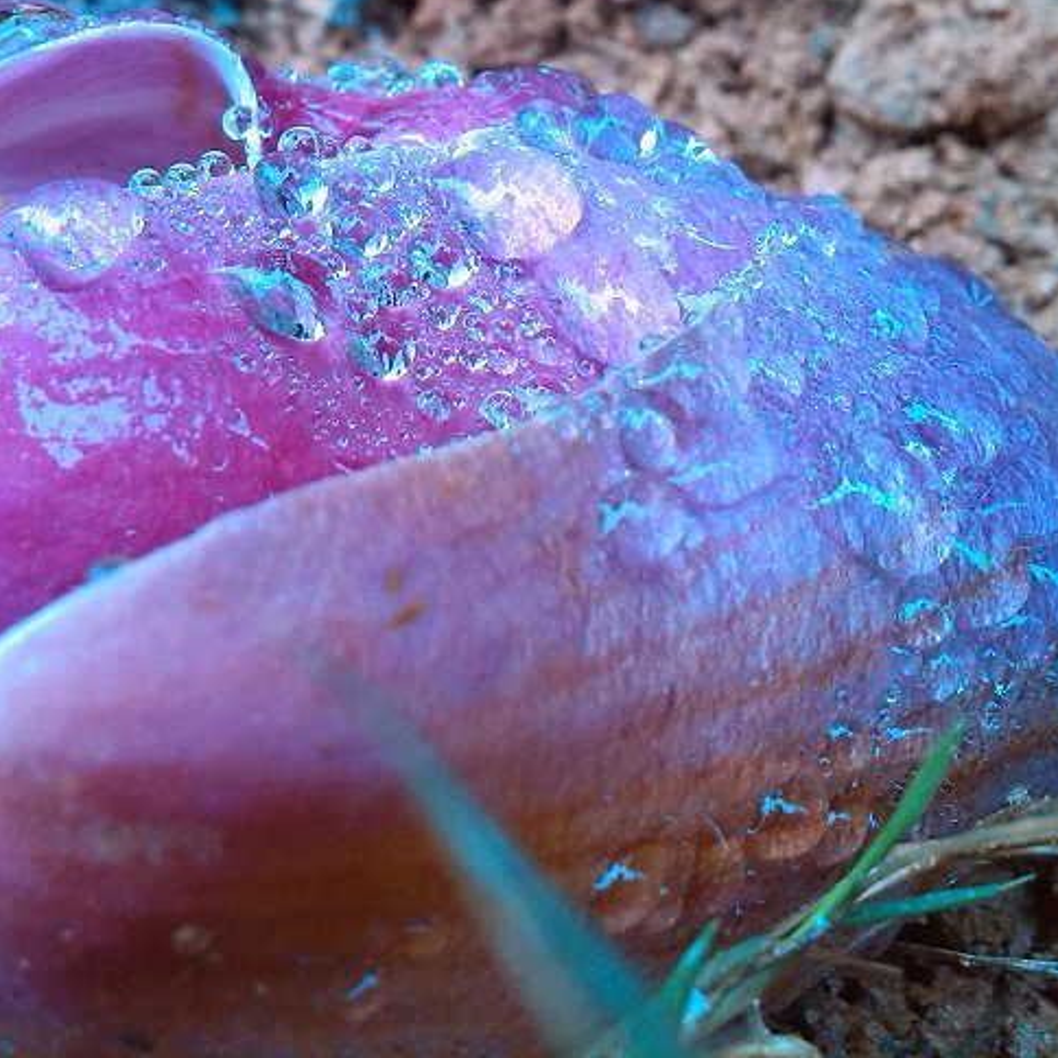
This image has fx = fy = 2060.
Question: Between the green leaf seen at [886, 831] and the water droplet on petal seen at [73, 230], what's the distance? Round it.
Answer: Approx. 4 cm

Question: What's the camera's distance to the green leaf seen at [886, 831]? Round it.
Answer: Approx. 8 cm

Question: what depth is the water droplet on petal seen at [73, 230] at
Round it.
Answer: Approx. 9 cm

